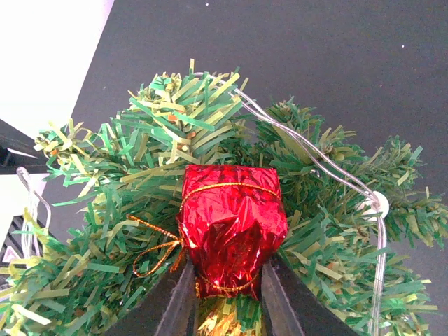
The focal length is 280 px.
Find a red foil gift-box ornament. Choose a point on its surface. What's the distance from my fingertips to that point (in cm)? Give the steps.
Where the fingertips would meet: pixel (229, 264), depth ≈ 9.6 cm
Red foil gift-box ornament: pixel (231, 225), depth ≈ 8.1 cm
Forward = object depth − fingertip depth = 8.1 − 9.6 = -1.5 cm
Right of the fingertips ≈ 0.0 cm
Down from the fingertips ≈ -1.6 cm
Distance = √(forward² + right² + down²) = √((-1.5)² + 0.0² + (-1.6)²) = 2.2 cm
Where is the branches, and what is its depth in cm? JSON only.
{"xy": [140, 210], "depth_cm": 11.3}
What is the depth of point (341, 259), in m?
0.116
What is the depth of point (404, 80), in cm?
28.5
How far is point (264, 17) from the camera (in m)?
0.367
